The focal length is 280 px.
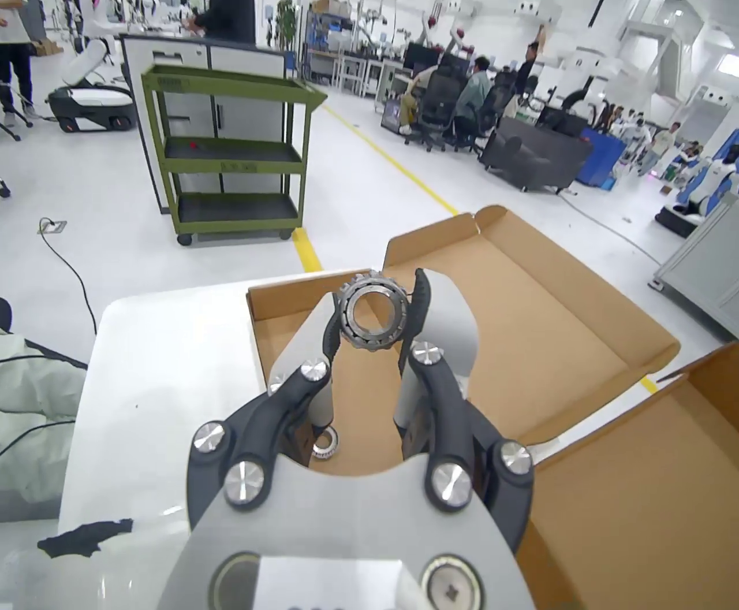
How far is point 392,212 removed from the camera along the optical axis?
2.034 metres

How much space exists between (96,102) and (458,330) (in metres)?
3.425

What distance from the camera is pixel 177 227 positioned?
1.328 metres

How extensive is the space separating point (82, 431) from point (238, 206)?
1.439 meters

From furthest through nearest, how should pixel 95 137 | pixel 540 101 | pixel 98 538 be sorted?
pixel 540 101
pixel 95 137
pixel 98 538

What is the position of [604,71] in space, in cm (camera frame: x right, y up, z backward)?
(236.4, 216.3, -240.0)

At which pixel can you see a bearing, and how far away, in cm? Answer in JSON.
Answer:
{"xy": [372, 342], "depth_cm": 12.5}

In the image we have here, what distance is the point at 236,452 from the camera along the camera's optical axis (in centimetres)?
6.5

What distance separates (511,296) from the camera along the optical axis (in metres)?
0.413

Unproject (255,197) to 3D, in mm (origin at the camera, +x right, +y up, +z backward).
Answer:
(-625, 567, -1614)

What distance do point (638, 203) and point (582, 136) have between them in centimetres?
141.6

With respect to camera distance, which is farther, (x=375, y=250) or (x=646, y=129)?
(x=646, y=129)

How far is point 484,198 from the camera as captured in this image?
265.1 centimetres

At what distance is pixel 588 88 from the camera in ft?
8.355

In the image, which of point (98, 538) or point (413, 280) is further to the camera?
point (413, 280)

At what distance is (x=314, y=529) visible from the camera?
0.051 meters

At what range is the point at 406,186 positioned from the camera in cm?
243.7

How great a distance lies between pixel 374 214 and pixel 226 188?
95.7cm
